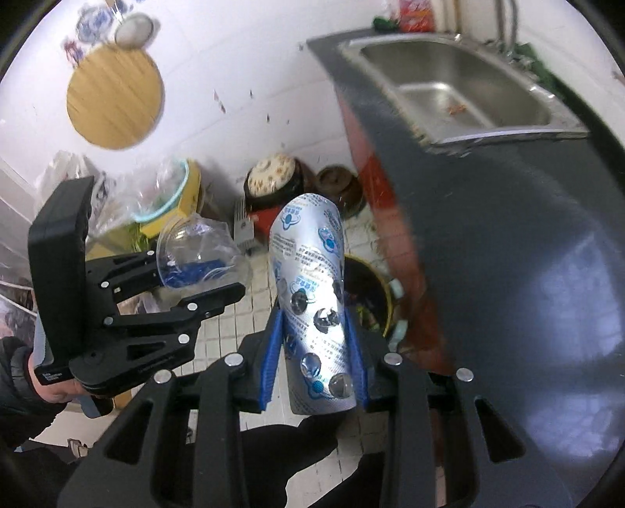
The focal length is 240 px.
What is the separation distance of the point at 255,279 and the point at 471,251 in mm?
1046

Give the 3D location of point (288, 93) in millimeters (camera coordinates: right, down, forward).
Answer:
(-98, -614, 748)

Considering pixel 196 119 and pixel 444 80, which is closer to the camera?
pixel 444 80

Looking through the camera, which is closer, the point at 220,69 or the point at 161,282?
the point at 161,282

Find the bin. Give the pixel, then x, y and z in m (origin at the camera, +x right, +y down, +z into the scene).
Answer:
[365, 293], at (0.138, 0.099, 0.626)

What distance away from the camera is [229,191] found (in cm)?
115.7

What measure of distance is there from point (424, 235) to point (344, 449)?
927 mm

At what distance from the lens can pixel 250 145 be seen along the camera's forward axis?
0.939 m

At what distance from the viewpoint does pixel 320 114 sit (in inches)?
33.57

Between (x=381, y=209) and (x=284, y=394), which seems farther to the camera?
(x=284, y=394)

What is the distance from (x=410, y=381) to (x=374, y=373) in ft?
0.042

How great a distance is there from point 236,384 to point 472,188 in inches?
10.05

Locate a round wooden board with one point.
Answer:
(115,98)

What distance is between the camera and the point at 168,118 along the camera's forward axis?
0.708 m

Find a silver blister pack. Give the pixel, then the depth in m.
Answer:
(313, 297), 0.102 m

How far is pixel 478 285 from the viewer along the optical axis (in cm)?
16.6

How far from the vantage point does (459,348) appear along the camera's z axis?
15.3 cm

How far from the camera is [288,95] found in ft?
2.470

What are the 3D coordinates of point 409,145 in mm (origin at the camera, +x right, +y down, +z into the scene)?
(112, -129, 242)

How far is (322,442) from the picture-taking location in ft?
1.860

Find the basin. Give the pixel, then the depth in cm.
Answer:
(457, 82), 44.6 cm
